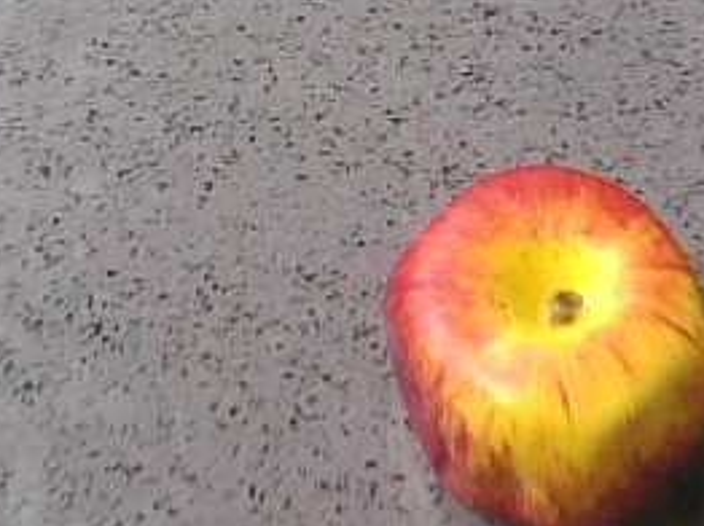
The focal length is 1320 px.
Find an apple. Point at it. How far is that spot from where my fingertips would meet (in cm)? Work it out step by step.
Where the fingertips would meet: pixel (384, 475), depth ≈ 12.0 cm
Apple: pixel (552, 328), depth ≈ 26.6 cm
Forward = object depth - fingertip depth = 26.6 - 12.0 = 14.6 cm
Right of the fingertips ≈ 3.4 cm
Down from the fingertips ≈ 0.7 cm
Distance = sqrt(forward^2 + right^2 + down^2) = sqrt(14.6^2 + 3.4^2 + 0.7^2) = 15.0 cm
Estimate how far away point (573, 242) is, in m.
0.276
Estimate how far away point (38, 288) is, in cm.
34.0
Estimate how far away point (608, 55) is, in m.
0.380
